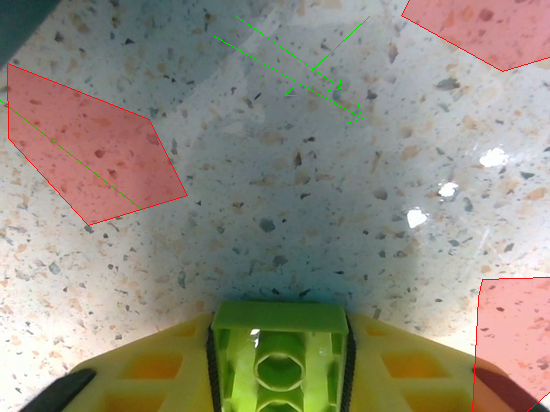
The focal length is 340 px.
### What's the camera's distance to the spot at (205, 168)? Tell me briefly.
It's roughly 8.0 centimeters from the lens.

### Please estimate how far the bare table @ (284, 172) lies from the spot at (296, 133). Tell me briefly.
Close to 0.9 centimeters.

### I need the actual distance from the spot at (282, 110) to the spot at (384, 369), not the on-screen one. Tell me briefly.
About 5.6 centimeters apart.

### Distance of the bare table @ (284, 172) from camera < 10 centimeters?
Yes

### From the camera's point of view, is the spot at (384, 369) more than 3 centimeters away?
Yes

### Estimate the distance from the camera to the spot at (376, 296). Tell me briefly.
It's roughly 8.8 centimeters from the lens.

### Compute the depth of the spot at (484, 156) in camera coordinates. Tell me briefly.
Close to 7.4 centimeters.

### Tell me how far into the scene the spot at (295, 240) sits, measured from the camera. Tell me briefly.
Its depth is about 8.4 centimeters.

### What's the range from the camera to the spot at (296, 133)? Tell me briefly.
7.5 centimeters from the camera.

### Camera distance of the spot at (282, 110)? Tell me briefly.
Its depth is about 7.4 centimeters.

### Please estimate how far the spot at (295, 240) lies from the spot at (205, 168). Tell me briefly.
About 2.8 centimeters, straight-line.

